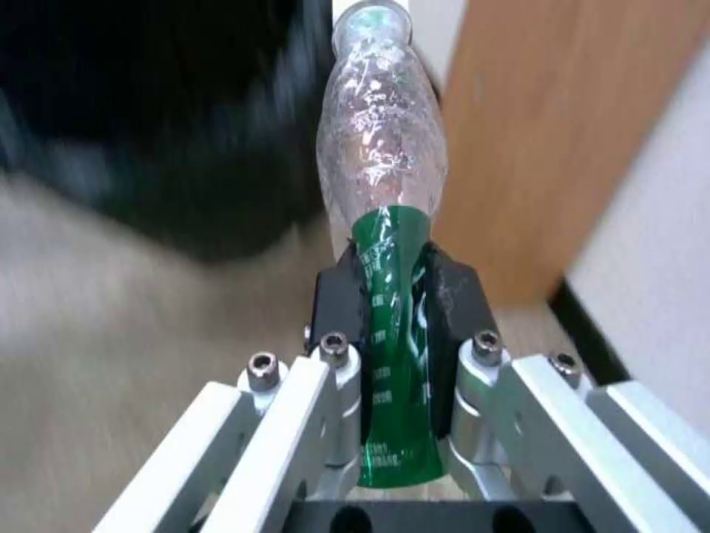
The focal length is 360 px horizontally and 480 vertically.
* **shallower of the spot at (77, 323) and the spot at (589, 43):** the spot at (589, 43)
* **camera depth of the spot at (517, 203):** 49.8 cm
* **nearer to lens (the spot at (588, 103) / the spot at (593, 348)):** the spot at (588, 103)
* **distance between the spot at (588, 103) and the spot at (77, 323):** 67.1 cm
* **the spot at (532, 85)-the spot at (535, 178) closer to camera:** the spot at (532, 85)
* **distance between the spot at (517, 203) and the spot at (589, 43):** 16.2 cm
